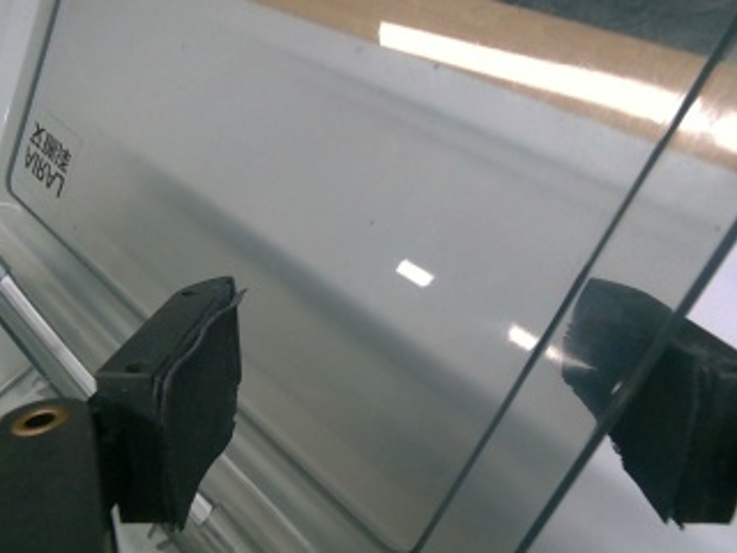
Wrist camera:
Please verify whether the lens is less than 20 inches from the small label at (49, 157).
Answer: Yes
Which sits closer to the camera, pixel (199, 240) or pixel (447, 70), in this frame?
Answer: Pixel (199, 240) is closest.
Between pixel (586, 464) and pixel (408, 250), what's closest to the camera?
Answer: Pixel (586, 464) is closer.
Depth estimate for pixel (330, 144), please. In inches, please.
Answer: Pixel (330, 144) sits about 8.4 inches away.
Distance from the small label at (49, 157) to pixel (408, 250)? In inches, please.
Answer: Estimated: 7.1 inches.
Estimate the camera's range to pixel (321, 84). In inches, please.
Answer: Looks like 9.4 inches.
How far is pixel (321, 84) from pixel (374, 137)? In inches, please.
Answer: It comes to 2.0 inches.
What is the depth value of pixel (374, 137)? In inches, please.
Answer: 8.3 inches, roughly.
